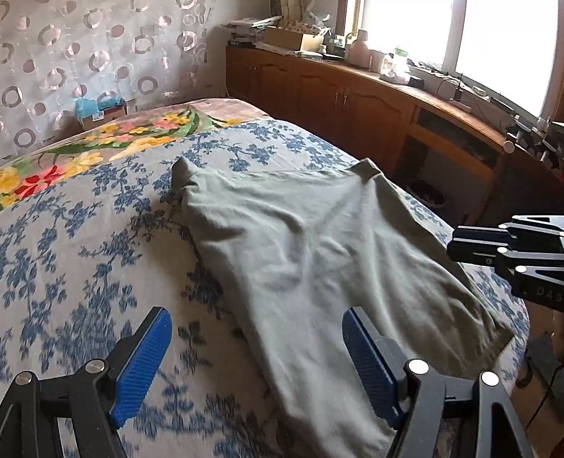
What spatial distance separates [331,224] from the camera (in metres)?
0.237

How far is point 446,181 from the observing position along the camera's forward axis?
128.1cm

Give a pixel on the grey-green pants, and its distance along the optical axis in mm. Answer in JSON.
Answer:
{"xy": [321, 255], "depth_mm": 205}

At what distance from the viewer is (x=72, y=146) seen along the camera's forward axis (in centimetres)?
79.9

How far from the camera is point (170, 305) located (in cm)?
16.7

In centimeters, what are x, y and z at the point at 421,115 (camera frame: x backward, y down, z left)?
(-103.2, -50.2, -62.4)

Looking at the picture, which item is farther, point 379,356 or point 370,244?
point 370,244

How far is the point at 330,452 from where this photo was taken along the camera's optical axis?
105 mm

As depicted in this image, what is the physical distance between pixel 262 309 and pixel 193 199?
0.343ft

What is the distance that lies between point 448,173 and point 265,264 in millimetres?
1438

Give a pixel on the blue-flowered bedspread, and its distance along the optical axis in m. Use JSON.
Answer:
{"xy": [55, 264], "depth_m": 0.170}

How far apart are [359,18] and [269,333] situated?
1.952m

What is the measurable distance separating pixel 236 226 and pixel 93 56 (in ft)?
5.850

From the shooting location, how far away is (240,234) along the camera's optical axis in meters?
0.190

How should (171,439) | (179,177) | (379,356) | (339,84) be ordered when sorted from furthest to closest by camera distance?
(339,84) > (179,177) > (171,439) > (379,356)

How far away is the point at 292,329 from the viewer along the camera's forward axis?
0.528 feet

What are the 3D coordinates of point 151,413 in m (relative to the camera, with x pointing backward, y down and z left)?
(-0.113, 0.101, 0.069)

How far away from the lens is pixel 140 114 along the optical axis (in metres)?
1.045
